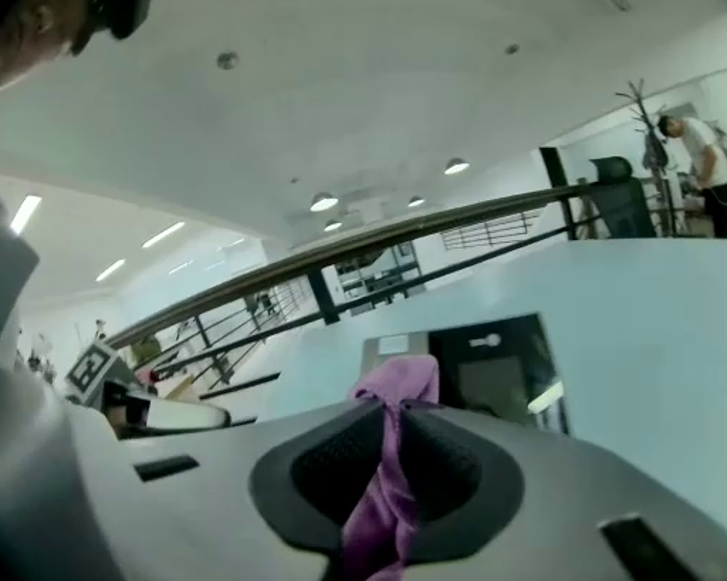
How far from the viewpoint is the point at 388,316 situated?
0.631 m

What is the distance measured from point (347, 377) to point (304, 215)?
5.876 m

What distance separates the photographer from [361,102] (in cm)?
283.6

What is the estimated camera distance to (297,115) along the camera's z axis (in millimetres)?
2771

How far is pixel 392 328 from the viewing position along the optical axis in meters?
0.511

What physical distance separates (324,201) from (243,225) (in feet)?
5.279

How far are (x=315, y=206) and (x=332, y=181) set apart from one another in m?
1.109

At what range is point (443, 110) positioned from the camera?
119.53 inches

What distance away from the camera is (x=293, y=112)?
268.0 cm

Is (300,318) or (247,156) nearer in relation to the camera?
(300,318)

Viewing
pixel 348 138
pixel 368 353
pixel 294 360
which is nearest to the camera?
pixel 368 353

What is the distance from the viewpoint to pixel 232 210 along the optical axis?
3.303 metres

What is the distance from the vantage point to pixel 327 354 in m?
0.498

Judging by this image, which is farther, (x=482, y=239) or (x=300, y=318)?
(x=482, y=239)

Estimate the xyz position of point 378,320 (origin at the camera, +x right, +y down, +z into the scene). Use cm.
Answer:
(4.3, 8.8, 62.2)

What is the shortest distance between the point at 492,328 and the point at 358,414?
11.5cm

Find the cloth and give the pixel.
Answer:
(386,489)

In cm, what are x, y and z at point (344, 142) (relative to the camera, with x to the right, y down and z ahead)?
(-43.4, -287.8, 373.4)
